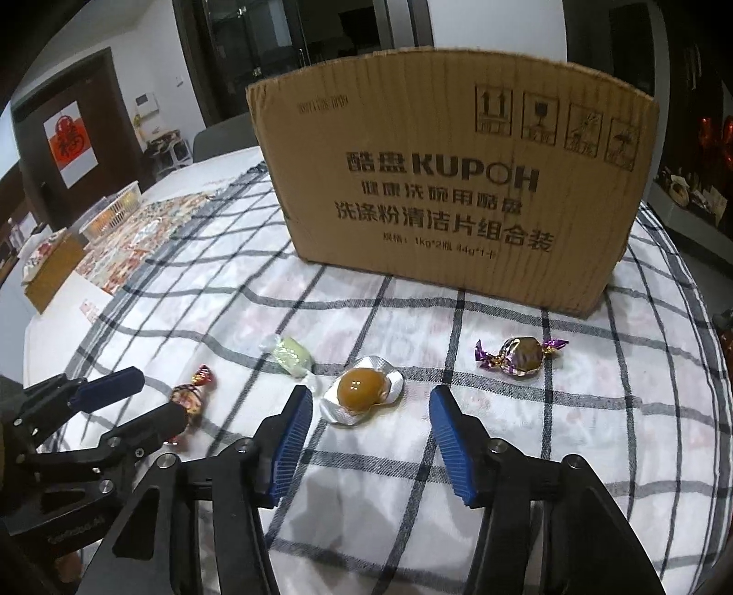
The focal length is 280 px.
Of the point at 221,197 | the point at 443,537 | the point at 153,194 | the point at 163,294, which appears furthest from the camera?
the point at 153,194

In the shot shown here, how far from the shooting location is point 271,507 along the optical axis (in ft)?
0.212

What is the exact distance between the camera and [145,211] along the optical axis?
21.22 inches

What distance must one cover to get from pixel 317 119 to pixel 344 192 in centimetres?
5.0

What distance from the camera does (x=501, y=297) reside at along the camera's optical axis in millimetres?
177

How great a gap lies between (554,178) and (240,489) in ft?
0.559

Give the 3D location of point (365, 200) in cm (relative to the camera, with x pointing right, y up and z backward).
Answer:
(-0.3, 6.9, -16.1)

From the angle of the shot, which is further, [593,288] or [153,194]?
[153,194]

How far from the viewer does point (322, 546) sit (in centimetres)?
10.0

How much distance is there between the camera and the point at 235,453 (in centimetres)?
7.2

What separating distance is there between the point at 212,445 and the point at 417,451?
4.76 inches

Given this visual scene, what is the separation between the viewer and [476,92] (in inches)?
3.46

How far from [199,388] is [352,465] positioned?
0.116m

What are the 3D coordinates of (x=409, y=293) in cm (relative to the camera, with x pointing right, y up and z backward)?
(2.7, 1.5, -19.6)

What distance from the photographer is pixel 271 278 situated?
229mm

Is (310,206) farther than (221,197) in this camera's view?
No

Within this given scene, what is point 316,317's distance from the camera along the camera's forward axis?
194 mm
